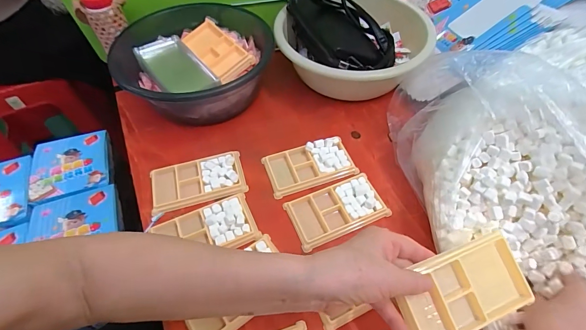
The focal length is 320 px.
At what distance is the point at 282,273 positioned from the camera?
26.4 centimetres

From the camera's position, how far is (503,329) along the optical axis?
1.118 ft

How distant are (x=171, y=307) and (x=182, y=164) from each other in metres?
0.271

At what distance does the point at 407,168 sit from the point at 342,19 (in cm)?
30.8

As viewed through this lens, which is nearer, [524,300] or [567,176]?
[524,300]

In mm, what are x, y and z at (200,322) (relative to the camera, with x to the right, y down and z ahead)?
(-109, 186, 379)

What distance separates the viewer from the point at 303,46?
2.098 feet

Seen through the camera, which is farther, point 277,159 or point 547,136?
point 277,159

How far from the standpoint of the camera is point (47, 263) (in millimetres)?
267

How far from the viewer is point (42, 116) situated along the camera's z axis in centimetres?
138.4

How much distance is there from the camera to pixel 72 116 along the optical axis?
3.502 feet

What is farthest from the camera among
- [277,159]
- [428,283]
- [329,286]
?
[277,159]

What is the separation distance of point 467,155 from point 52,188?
0.766 metres

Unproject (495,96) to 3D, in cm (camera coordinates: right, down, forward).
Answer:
(24.1, -8.1, 36.3)

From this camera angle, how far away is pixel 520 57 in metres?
0.351

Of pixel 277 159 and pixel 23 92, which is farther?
pixel 23 92

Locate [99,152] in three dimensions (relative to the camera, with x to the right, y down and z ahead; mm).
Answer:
(-430, -27, 728)

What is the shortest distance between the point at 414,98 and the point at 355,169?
18.4 centimetres

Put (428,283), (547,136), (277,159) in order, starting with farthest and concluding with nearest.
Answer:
1. (277,159)
2. (547,136)
3. (428,283)

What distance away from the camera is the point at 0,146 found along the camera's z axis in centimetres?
107.5

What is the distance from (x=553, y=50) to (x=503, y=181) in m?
0.184

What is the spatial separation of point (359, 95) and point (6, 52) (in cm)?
103.8

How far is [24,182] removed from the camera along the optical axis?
27.05 inches
